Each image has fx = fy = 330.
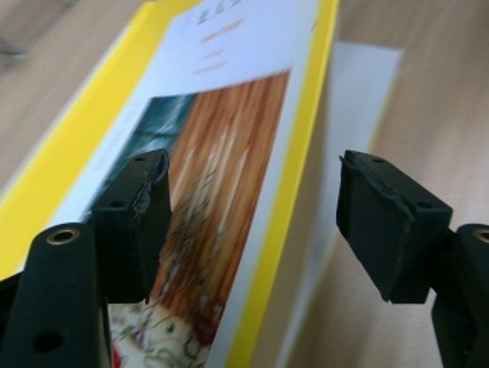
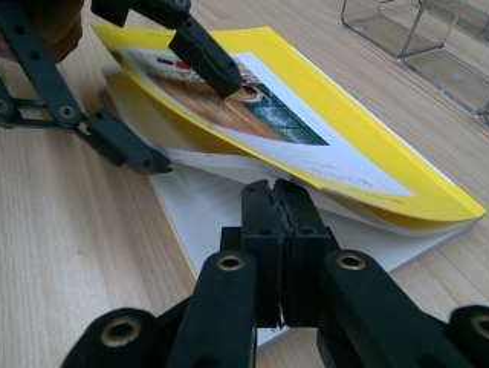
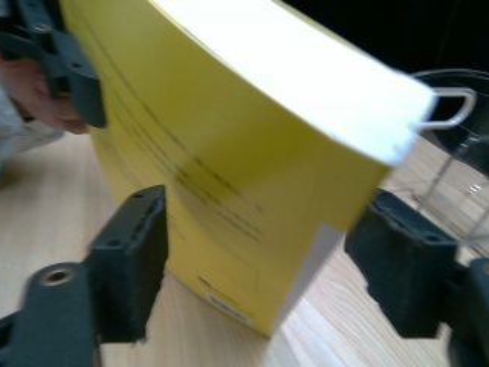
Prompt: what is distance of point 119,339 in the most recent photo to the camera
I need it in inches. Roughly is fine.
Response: 3

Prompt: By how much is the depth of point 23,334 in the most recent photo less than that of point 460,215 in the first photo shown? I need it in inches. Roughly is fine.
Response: 3

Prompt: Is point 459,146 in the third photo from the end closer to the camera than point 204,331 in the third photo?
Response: yep

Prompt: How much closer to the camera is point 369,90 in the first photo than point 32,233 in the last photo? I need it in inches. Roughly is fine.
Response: 4

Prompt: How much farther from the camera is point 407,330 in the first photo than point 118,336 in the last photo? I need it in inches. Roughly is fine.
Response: 2

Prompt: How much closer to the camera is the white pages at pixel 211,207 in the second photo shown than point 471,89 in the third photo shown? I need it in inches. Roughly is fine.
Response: 5

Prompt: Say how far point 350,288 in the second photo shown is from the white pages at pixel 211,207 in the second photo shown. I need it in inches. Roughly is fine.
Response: 5

